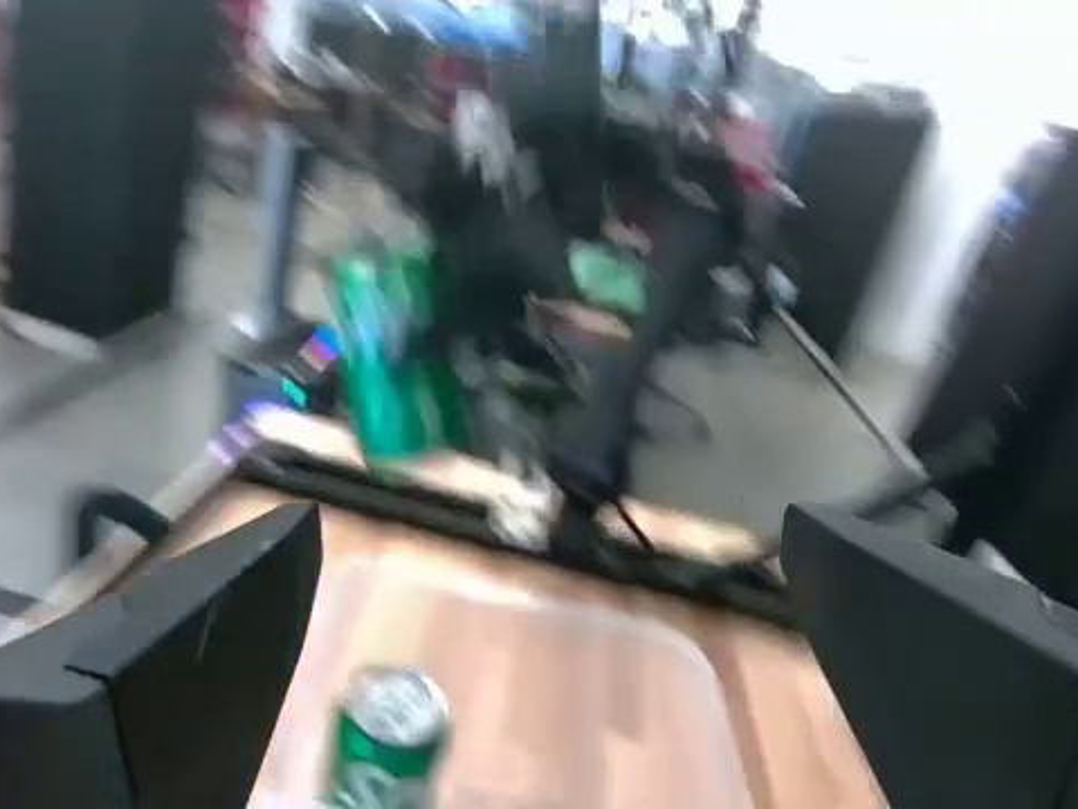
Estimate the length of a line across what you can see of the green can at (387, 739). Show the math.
Real size ≈ 6.1 cm
Endpoints: (335, 733), (446, 746)
Size in pixels = √((446 - 335)² + (746 - 733)²) = 112 px
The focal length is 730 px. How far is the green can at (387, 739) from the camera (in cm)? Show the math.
Distance from the camera = focal length · real size / size in pixels = 730 · 6.1 / 112 = 39.8 cm
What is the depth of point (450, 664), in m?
0.610
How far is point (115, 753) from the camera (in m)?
0.058
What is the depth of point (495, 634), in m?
0.655
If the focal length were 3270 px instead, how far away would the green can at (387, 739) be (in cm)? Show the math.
Distance from the camera = focal length · real size / size in pixels = 3270 · 6.1 / 112 = 178.1 cm
